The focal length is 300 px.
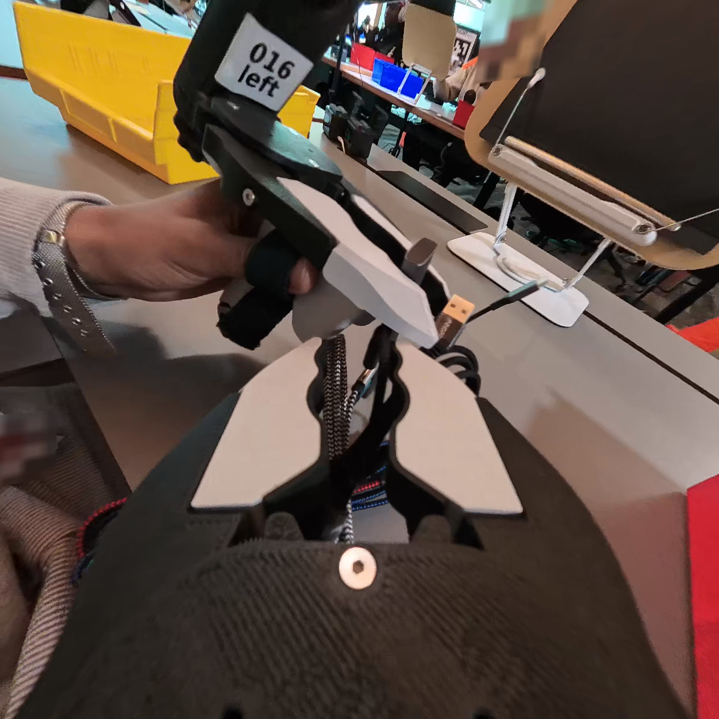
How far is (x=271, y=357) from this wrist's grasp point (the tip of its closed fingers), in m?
0.121

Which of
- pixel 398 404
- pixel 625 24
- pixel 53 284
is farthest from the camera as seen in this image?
pixel 625 24

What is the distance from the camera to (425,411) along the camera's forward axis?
0.293ft

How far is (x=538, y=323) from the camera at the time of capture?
41.5 cm

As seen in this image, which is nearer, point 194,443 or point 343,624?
point 343,624

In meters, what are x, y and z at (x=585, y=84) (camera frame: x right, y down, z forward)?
(0.256, -0.311, 0.341)

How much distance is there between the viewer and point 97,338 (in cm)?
18.8

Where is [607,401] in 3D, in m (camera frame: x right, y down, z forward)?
(0.279, 0.047, 0.340)

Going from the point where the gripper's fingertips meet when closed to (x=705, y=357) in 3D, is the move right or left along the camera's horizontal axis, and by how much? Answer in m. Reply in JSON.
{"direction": "right", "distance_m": 0.579}

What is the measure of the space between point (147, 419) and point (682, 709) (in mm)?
225

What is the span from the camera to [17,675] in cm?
14.5

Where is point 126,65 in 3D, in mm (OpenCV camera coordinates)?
(-322, -407, 418)

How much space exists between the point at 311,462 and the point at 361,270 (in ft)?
0.245

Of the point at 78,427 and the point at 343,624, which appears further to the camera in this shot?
the point at 78,427

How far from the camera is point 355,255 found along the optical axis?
0.116 meters

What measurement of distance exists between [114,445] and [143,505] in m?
0.143

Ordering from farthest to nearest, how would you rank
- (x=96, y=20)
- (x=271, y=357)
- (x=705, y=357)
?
(x=705, y=357)
(x=96, y=20)
(x=271, y=357)

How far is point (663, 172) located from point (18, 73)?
0.854 m

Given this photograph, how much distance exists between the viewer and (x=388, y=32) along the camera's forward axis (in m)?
2.500

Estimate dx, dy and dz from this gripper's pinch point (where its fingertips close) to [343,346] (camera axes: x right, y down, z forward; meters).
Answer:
(-0.009, 0.000, 0.029)

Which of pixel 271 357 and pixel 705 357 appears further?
pixel 705 357

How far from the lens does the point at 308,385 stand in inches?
3.86

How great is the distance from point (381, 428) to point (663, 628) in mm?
239

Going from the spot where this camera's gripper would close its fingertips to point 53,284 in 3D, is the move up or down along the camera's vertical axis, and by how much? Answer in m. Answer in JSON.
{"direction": "up", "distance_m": 0.033}

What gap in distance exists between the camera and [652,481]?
0.276 meters

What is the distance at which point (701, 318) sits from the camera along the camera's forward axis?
3.043 meters

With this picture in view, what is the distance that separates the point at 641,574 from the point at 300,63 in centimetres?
37.7
